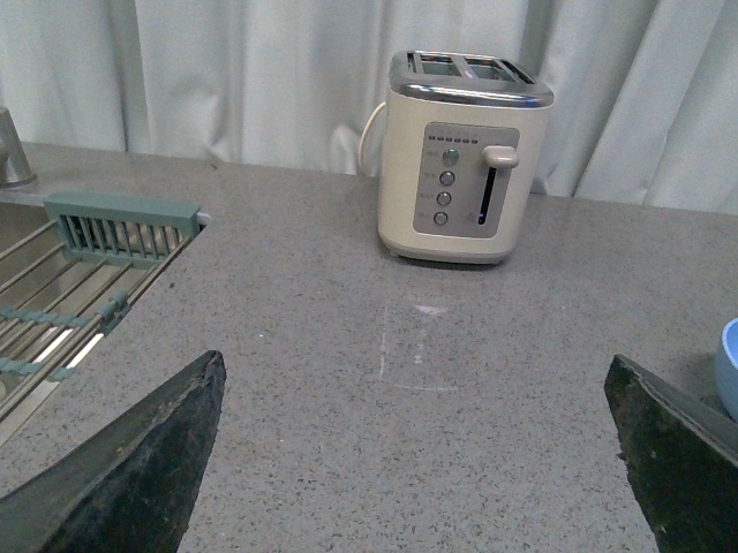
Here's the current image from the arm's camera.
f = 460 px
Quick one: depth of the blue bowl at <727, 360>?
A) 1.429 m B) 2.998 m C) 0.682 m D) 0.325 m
D
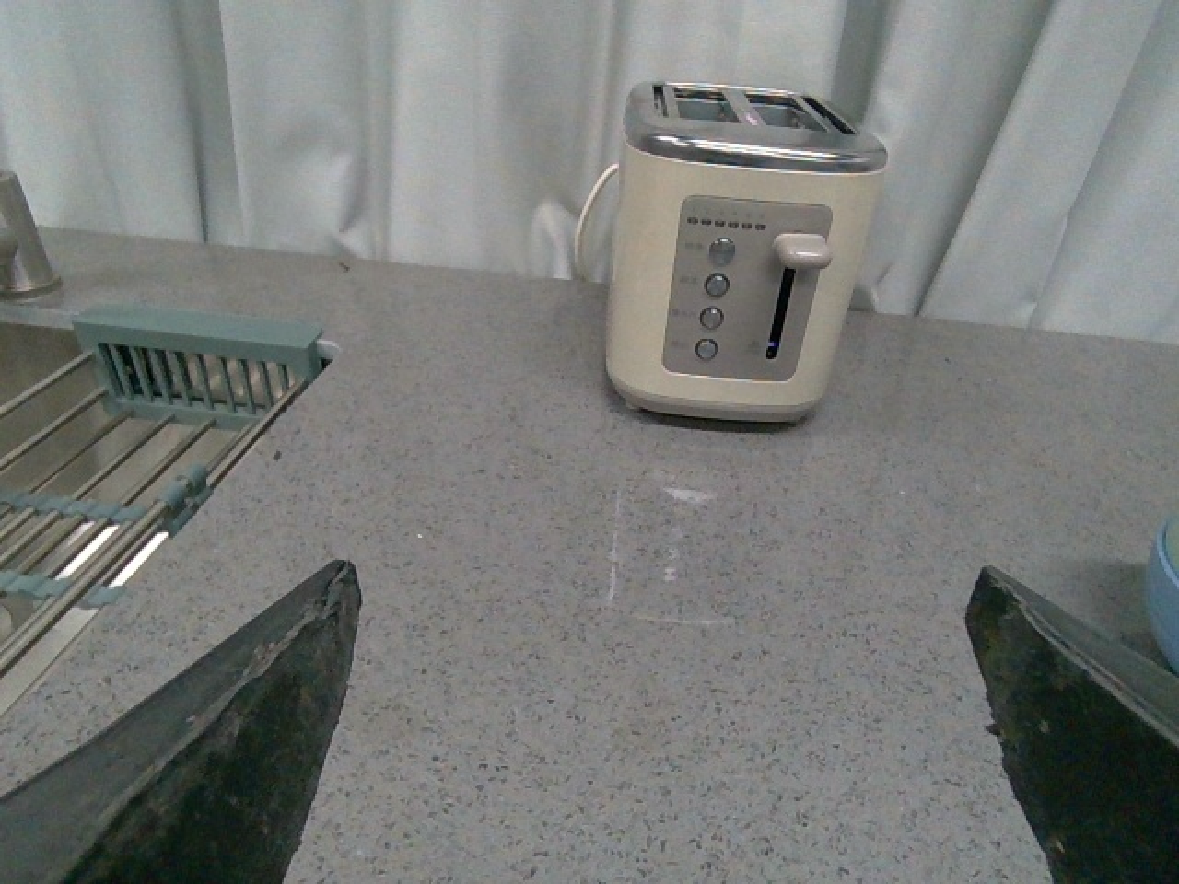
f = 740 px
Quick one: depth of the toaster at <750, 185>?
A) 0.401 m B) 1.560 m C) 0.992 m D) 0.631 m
A
